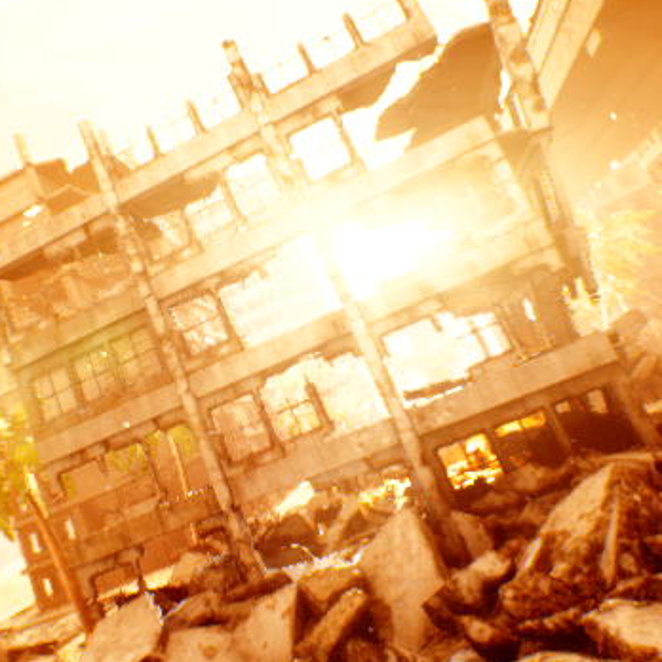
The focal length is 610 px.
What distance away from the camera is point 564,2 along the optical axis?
2871cm

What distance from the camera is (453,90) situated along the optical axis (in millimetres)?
19641

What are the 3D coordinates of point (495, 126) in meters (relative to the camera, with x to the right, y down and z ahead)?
(5.26, -6.89, 21.41)

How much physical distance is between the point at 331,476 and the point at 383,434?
170 centimetres

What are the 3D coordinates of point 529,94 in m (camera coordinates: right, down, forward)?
(4.83, -6.03, 16.33)

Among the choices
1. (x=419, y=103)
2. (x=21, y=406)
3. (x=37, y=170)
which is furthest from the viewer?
(x=37, y=170)

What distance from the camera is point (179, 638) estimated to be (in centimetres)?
1410

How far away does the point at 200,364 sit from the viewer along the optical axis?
1659 centimetres

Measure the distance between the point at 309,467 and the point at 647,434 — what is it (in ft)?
25.2

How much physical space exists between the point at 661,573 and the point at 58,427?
48.5 ft

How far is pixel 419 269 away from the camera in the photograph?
16118 mm

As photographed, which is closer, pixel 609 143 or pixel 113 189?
pixel 113 189

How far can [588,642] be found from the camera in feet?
27.8

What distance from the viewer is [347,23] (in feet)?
55.4

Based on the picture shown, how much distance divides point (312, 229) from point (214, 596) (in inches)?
390

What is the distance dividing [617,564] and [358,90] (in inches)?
527

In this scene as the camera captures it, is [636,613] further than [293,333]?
No

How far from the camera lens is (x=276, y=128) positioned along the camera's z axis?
665 inches

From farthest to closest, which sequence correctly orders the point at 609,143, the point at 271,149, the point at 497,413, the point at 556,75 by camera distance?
the point at 609,143, the point at 556,75, the point at 271,149, the point at 497,413

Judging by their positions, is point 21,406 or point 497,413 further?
point 21,406

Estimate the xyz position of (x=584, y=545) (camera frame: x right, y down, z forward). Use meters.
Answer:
(3.84, 3.33, 10.64)

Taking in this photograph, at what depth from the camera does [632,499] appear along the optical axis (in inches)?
414

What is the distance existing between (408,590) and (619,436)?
21.8ft
